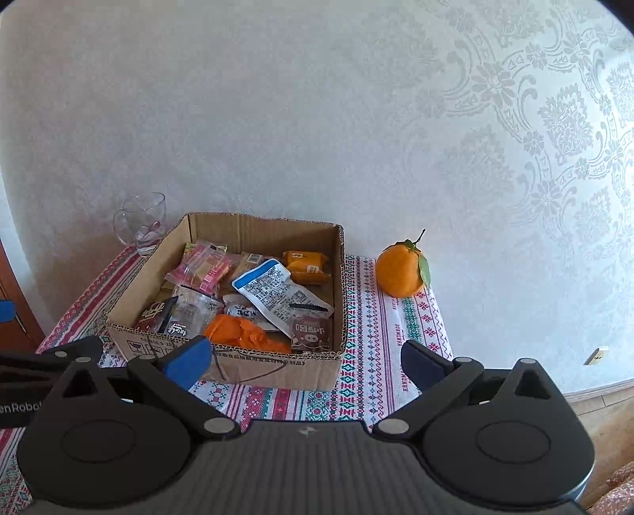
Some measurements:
Query: Can you tell how far the surface at (135, 112) is from the camera?
[a] 15.6 in
[b] 9.7 in
Result: [a] 15.6 in
Query: Seen from the camera, which is farther off, the surface at (247, 362) or the surface at (440, 241)?
[a] the surface at (440, 241)
[b] the surface at (247, 362)
Result: [a] the surface at (440, 241)
Query: The surface at (544, 275) is how far from the camera?
[a] 19.6 in
[b] 11.0 in
[c] 3.5 in
[d] 6.2 in
Result: [a] 19.6 in
Query: Between the surface at (233, 150) and the surface at (470, 134), how far is it?
[a] 14.8 in
[b] 31.4 in
Result: [a] 14.8 in
Query: Find the real distance, not the image one, between the surface at (440, 241) and the surface at (192, 70).
[a] 20.0 in
[b] 6.9 in
[c] 11.8 in
Result: [a] 20.0 in
